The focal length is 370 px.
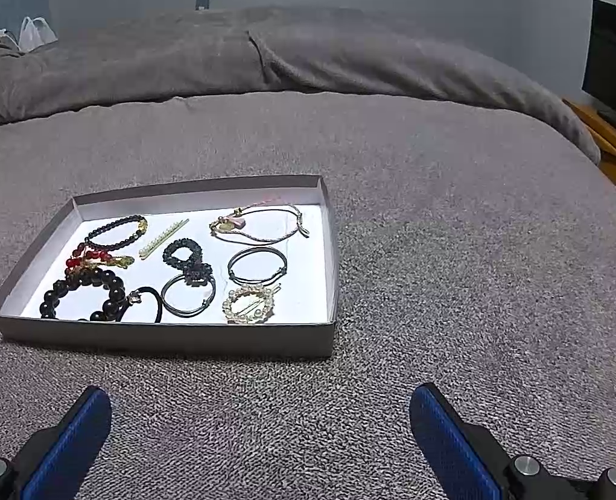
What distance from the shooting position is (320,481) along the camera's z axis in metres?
0.180

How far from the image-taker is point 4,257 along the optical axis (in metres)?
0.333

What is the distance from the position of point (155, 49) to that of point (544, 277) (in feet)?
3.042

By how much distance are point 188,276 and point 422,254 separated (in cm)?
21.0

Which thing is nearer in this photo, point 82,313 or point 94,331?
point 94,331

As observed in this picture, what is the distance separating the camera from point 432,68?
69.8 centimetres

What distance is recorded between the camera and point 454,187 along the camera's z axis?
0.429 meters

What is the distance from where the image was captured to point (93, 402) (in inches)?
3.40

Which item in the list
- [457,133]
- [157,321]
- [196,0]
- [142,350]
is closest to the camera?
[142,350]

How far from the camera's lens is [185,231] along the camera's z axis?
0.360 meters

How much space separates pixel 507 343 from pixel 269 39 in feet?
2.460

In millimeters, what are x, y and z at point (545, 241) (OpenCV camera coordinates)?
(265, -16, 352)

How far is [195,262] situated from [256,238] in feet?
0.202

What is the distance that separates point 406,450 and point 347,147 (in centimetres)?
41.1

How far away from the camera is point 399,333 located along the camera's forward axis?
259 mm

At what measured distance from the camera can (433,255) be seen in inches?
13.01

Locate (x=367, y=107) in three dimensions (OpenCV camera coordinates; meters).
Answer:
(0.115, -0.264, 0.648)

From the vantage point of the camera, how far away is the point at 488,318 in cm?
27.0

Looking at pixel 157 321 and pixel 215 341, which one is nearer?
pixel 215 341

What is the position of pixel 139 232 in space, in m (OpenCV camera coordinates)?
(-0.174, -0.021, 0.357)

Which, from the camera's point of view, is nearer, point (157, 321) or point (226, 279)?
point (157, 321)

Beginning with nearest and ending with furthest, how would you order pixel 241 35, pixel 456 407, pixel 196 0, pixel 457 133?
pixel 456 407, pixel 457 133, pixel 241 35, pixel 196 0

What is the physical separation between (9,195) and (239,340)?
50.2 centimetres
